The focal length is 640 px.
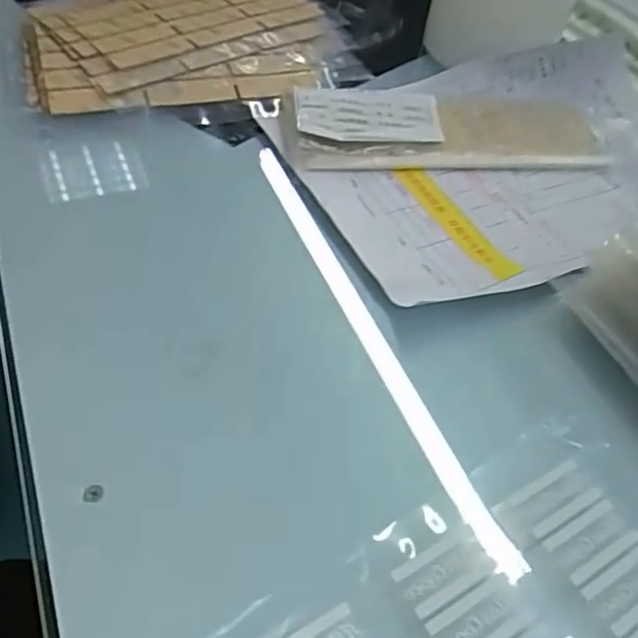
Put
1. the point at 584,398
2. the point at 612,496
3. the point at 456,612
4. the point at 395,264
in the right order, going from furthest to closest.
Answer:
the point at 395,264
the point at 584,398
the point at 612,496
the point at 456,612

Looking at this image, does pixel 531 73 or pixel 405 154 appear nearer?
pixel 405 154

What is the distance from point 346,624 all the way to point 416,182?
274 millimetres

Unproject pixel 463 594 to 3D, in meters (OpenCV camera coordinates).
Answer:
(0.056, 0.106, 0.249)

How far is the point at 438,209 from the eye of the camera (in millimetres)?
400

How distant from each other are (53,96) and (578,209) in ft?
1.13

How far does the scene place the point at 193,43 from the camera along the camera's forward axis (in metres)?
0.46

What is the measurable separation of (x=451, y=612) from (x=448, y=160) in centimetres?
28.3

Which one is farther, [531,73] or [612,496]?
[531,73]

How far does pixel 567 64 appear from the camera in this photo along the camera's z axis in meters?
0.51

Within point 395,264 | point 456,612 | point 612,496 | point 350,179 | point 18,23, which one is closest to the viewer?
point 456,612

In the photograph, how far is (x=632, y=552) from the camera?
26.8 centimetres

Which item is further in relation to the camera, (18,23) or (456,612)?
(18,23)

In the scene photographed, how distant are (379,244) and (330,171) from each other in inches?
2.72

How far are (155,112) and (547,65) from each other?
299mm

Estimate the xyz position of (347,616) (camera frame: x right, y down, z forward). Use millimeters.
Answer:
(11, 110, 239)

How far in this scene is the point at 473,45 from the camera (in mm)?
564

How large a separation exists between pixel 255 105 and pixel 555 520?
0.32 metres

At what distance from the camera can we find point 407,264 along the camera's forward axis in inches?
14.33

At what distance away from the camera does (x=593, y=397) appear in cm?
32.2

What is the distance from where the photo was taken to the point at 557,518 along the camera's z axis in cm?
27.5

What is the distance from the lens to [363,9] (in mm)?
666

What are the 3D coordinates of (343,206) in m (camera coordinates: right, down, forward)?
(0.015, -0.068, 0.393)
